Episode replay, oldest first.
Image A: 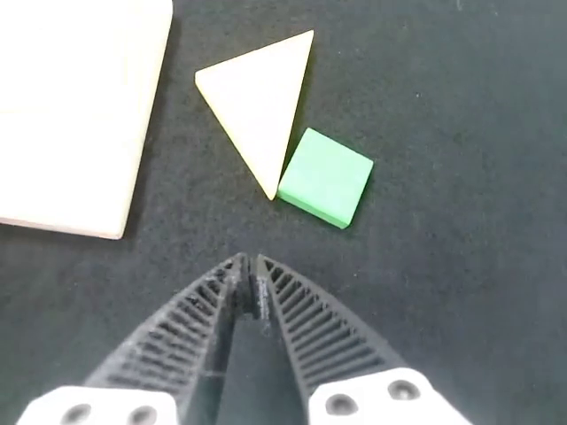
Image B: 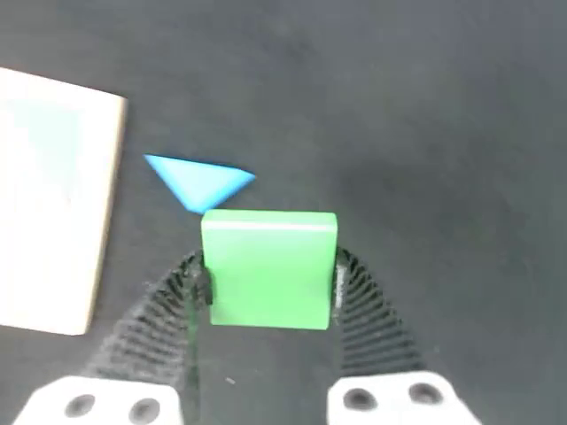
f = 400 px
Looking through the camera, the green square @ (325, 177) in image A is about 0.180m away.
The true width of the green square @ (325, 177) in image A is 0.036m.
